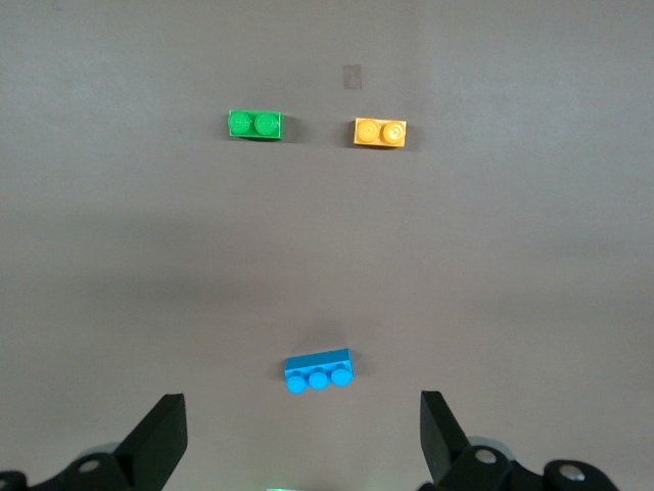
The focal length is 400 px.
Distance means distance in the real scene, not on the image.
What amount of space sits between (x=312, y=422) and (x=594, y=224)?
0.507 meters

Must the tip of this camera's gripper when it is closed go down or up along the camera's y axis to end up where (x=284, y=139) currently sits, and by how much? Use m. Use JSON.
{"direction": "up", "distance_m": 0.208}

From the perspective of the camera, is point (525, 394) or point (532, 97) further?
point (525, 394)

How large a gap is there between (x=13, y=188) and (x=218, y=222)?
0.280m

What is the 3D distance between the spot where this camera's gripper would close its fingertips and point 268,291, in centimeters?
41.2

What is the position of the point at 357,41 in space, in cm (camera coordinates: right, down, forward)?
(3.4, -26.3, 49.7)

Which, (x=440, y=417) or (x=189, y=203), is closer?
(x=440, y=417)

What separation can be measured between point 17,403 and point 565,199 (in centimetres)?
86.5

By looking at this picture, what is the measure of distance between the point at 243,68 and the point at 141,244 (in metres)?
0.277

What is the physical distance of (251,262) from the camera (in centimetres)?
55.9

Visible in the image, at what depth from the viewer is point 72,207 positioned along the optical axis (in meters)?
0.540

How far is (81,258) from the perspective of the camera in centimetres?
55.6

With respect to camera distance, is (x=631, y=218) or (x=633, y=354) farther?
(x=633, y=354)

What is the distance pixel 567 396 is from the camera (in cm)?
61.0

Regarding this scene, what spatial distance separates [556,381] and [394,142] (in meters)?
0.445

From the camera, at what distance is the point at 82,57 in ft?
1.636

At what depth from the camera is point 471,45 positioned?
49.8cm

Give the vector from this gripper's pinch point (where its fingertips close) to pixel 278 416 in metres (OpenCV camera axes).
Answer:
(-0.070, 0.198, 0.451)

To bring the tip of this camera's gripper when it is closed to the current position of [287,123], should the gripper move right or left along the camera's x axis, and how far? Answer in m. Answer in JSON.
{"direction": "left", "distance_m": 0.045}

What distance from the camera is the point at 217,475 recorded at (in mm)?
641

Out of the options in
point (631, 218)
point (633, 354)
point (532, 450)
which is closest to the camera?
point (631, 218)

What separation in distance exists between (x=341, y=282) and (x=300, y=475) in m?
0.335

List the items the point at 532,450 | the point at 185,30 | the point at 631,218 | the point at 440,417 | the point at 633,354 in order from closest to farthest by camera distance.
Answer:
1. the point at 440,417
2. the point at 185,30
3. the point at 631,218
4. the point at 633,354
5. the point at 532,450

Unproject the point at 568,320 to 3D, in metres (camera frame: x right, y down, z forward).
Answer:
(0.353, 0.105, 0.582)

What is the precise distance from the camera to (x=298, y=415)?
2.019 feet

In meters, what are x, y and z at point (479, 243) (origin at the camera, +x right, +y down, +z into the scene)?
(0.210, -0.008, 0.555)

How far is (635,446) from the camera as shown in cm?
63.0
